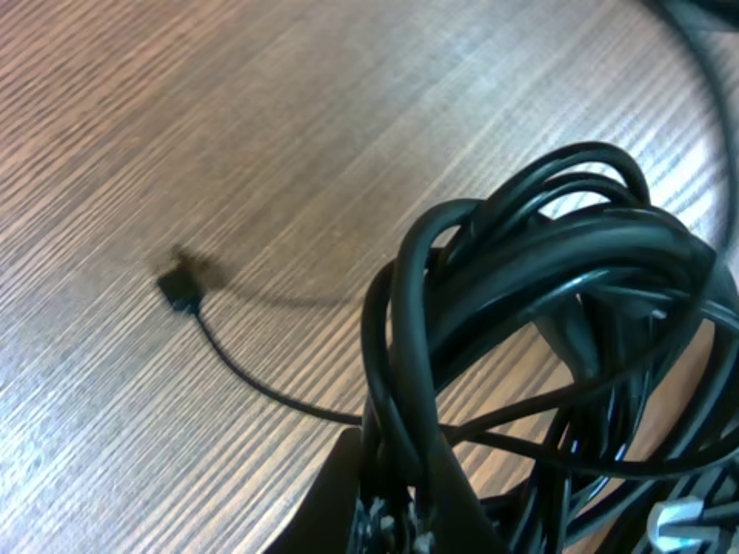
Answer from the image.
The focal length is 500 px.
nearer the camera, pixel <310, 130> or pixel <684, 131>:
pixel <310, 130>
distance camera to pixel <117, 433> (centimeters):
21.8
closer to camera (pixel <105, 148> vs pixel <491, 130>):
pixel <105, 148>
